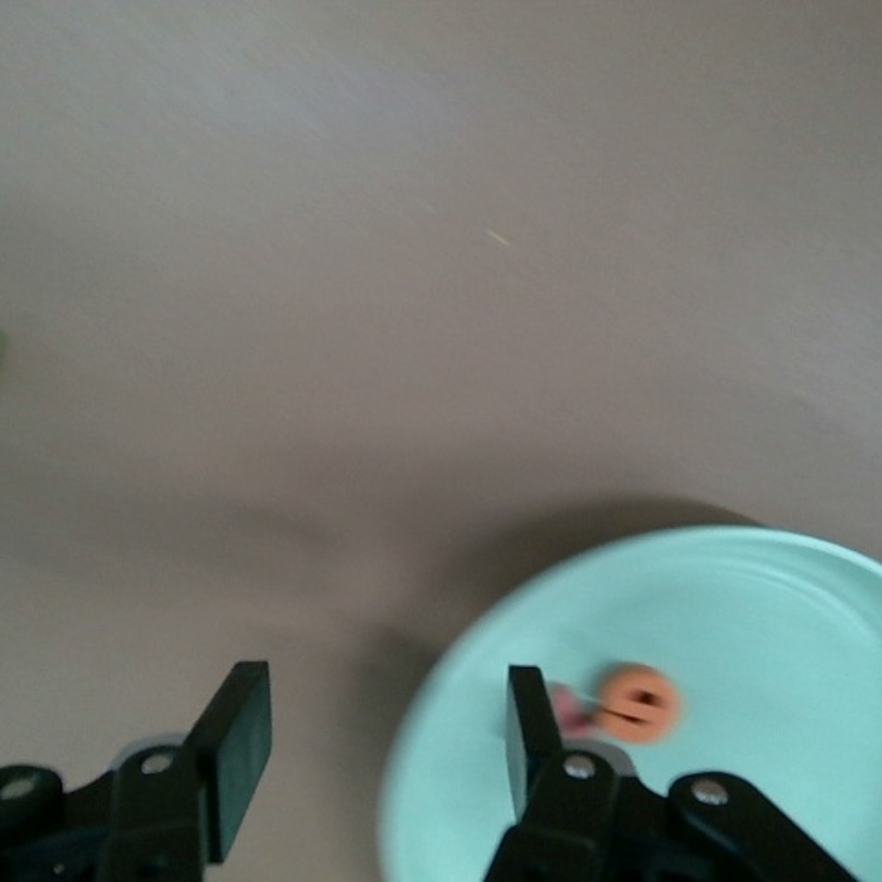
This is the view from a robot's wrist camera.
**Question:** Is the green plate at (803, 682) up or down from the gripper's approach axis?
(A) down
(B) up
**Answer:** A

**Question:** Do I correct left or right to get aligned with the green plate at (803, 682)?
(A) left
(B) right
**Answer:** B

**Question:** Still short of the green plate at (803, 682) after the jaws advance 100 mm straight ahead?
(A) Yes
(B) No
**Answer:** B

